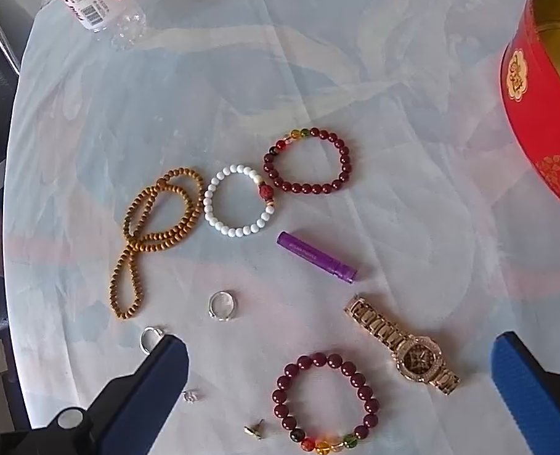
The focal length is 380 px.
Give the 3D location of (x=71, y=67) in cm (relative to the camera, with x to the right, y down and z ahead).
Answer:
(-26.9, -19.7, 39.1)

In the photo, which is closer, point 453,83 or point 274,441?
point 274,441

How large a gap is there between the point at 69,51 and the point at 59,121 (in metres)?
0.122

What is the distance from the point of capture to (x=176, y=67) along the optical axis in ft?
1.146

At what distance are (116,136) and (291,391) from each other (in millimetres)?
277

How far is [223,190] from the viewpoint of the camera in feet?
0.960

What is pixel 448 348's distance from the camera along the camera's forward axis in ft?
0.743

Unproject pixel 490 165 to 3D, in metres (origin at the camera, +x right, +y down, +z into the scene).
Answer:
(0.162, -0.050, 0.259)

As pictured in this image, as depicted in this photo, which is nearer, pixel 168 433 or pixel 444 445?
pixel 444 445

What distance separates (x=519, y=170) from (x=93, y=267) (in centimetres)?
36.2

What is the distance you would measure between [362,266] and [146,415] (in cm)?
19.4

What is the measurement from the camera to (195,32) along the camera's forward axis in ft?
1.186

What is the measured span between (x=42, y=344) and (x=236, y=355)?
0.645 feet

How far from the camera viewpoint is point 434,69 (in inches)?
11.60

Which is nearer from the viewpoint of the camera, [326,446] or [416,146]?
[326,446]

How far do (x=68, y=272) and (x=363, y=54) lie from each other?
33.2 cm

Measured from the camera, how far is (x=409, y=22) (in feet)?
1.039

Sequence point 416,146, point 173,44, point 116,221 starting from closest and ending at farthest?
point 416,146
point 116,221
point 173,44

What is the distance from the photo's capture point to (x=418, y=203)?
0.261m

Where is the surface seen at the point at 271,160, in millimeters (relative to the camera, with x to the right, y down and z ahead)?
(-7, -52, 292)

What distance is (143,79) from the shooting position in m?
0.354

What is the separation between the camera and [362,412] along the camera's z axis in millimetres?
225

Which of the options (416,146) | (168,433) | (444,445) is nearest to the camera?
(444,445)
